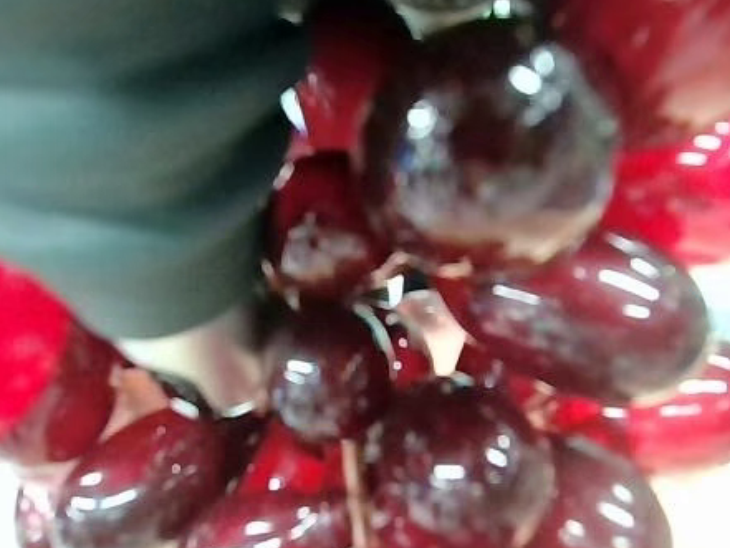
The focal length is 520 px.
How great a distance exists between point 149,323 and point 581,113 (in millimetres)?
54

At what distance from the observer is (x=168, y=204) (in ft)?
0.168

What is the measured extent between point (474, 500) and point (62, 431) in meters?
0.065

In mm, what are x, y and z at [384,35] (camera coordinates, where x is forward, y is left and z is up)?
(76, -3, 34)

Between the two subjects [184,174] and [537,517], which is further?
[537,517]

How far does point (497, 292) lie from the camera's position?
71 mm

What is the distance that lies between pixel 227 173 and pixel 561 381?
0.172 feet

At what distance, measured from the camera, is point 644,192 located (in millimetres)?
80

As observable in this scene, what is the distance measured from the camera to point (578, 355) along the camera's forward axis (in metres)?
0.070

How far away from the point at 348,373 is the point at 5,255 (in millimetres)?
45

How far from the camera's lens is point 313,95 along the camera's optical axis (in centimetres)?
8.1

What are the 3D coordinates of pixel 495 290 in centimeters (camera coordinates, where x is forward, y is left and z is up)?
(7.1, -1.8, -0.2)

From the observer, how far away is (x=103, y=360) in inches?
3.33

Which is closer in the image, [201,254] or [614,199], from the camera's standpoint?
[201,254]

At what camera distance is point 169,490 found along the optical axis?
0.084 m

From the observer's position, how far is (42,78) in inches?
1.61

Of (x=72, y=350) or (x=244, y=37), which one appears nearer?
(x=244, y=37)

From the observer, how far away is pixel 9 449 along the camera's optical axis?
0.080 meters

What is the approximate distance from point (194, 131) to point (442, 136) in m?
0.025

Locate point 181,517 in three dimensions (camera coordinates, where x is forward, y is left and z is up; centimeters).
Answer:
(8.6, 3.1, -4.1)
